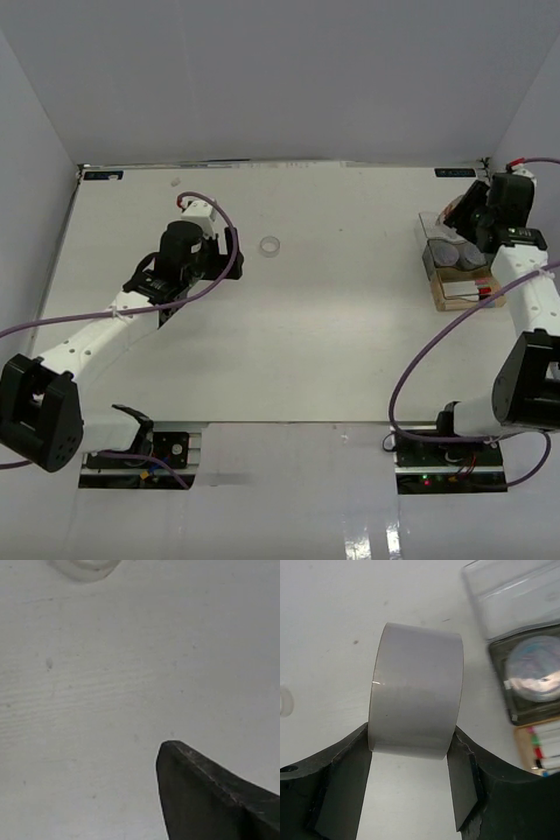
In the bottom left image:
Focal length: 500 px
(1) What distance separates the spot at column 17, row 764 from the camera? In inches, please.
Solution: From the viewpoint of this photo, the spot at column 17, row 764 is 11.3 in away.
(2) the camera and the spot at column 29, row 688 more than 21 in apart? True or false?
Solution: False
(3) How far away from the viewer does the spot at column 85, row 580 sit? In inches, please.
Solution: The spot at column 85, row 580 has a depth from the camera of 12.4 in.
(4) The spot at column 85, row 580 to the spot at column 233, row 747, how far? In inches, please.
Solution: The distance from the spot at column 85, row 580 to the spot at column 233, row 747 is 5.7 in.
